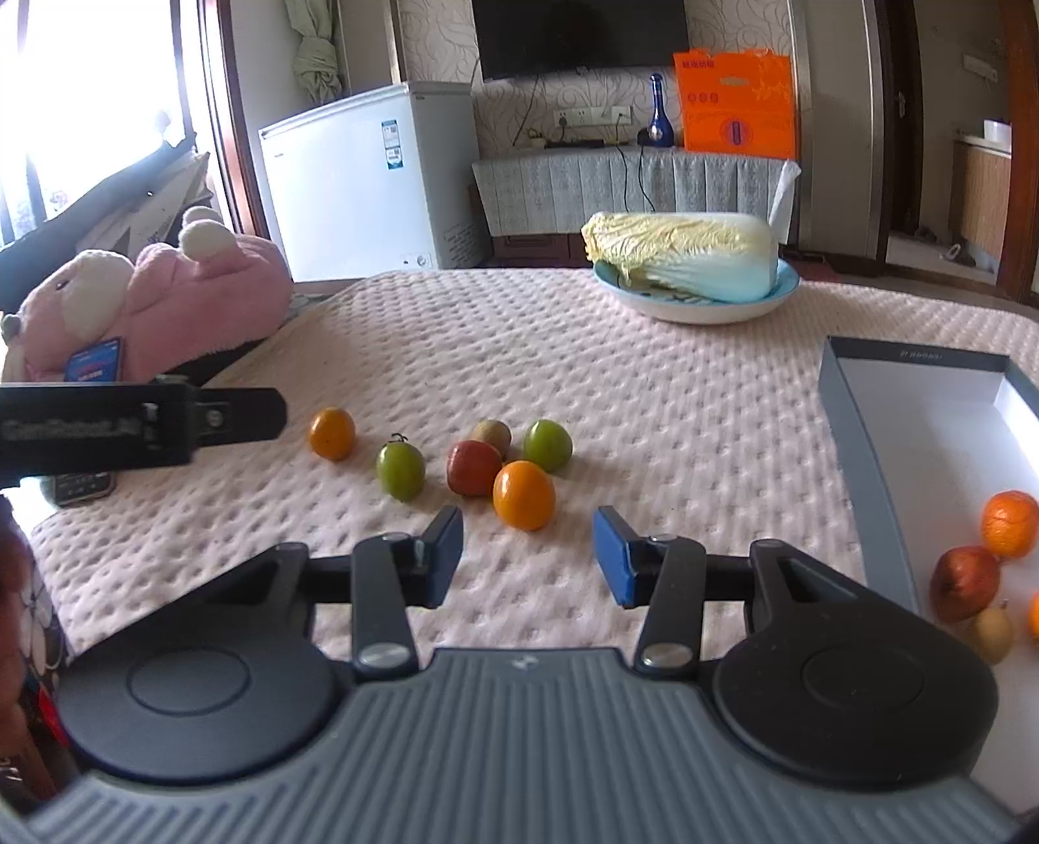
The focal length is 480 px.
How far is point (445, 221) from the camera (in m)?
1.826
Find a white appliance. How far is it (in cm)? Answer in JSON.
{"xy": [369, 177], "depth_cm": 168.1}
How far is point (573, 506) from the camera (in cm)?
24.5
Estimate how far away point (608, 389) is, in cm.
33.6
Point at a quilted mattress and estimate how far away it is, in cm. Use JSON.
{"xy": [701, 432], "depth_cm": 28.4}
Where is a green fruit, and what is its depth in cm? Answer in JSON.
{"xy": [546, 443], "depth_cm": 26.0}
